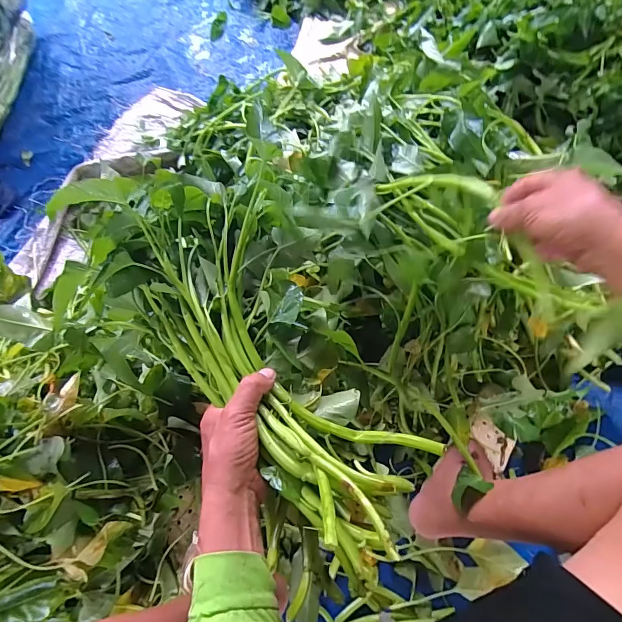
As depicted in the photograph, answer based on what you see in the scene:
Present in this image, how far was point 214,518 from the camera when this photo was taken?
36.6cm

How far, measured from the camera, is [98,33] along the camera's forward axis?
132.9 cm

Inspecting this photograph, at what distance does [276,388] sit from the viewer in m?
0.446

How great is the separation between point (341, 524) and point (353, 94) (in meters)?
0.892

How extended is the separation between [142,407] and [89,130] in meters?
0.893

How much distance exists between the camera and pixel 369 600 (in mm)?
654

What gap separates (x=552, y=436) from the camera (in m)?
0.749

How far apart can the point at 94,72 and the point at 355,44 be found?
0.808 meters

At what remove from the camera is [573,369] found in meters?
0.743

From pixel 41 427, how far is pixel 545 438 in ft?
2.750

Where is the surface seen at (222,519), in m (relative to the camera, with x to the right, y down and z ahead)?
(-0.081, 0.191, 0.367)

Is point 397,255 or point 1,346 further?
point 1,346

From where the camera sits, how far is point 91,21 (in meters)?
1.373

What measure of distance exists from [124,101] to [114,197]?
2.950ft

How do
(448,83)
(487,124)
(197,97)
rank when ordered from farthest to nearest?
(197,97)
(448,83)
(487,124)

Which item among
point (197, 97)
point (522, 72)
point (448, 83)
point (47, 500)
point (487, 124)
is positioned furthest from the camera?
point (197, 97)

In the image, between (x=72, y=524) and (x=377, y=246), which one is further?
(x=377, y=246)

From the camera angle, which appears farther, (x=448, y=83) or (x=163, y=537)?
(x=448, y=83)

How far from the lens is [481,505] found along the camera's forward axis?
558 mm

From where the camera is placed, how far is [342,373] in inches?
28.36

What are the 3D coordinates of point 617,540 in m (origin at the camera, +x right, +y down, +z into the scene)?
(0.299, 0.224, 0.391)

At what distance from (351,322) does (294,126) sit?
47.0cm

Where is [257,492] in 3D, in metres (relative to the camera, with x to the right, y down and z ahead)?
(-0.053, 0.182, 0.402)
